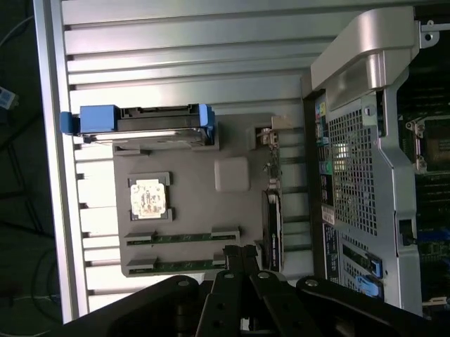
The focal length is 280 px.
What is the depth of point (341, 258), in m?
0.354
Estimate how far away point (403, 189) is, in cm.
20.4
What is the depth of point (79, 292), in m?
0.375
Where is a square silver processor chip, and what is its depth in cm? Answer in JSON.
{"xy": [148, 198], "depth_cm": 35.1}
